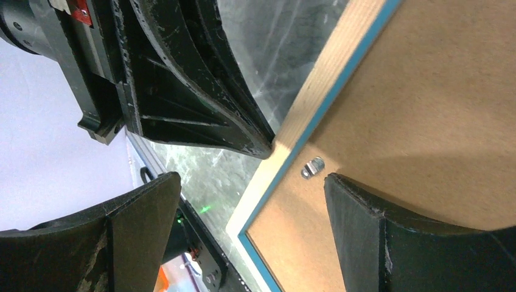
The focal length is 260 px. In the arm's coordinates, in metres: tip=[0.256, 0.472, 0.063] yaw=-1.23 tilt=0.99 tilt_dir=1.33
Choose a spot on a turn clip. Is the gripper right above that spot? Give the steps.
Turn clip: pixel (313, 167)
Spot straight below the gripper: (297, 161)
Gap right in the picture ≈ 0.013 m
Gap up in the picture ≈ 0.001 m
Picture right, in the arm's axes = (cos(yaw), sin(yaw)) = (cos(-1.23), sin(-1.23)) = (0.334, -0.942)
Picture up, in the arm's axes = (-sin(yaw), cos(yaw)) = (0.942, 0.334)
Move = gap right * picture right + gap up * picture up = 0.013 * (0.334, -0.942) + 0.001 * (0.942, 0.334) = (0.005, -0.012) m
Target = tip + move = (0.256, 0.472) + (0.005, -0.012) = (0.261, 0.460) m
Length of the move = sqrt(0.005^2 + (-0.012)^2) = 0.013 m
Lined up (within 0.02 m)? 0.013 < 0.02, so yes
